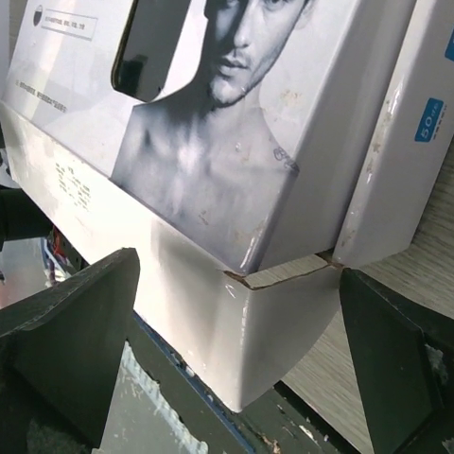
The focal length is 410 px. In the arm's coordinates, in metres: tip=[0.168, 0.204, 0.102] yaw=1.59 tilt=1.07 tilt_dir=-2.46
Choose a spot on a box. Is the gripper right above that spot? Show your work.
Box: at (212, 96)
Where the gripper would land: (232, 274)
Error right in the image ≈ -0.003 m
Error up in the image ≈ 0.063 m
Image right, in the arm's axes = (cos(yaw), sin(yaw)) = (cos(1.59), sin(1.59)) = (-0.019, 1.000)
Image up, in the arm's axes = (-sin(yaw), cos(yaw)) = (-1.000, -0.019)
Move = error right * image right + error up * image up = -0.003 * (-0.019, 1.000) + 0.063 * (-1.000, -0.019) = (-0.063, -0.004) m
Target = tip + move = (0.168, 0.204) + (-0.063, -0.004) = (0.105, 0.200) m
Length of the move = sqrt((-0.063)^2 + (-0.004)^2) = 0.063 m
Lined up (within 0.02 m)? 0.063 >= 0.02, so no
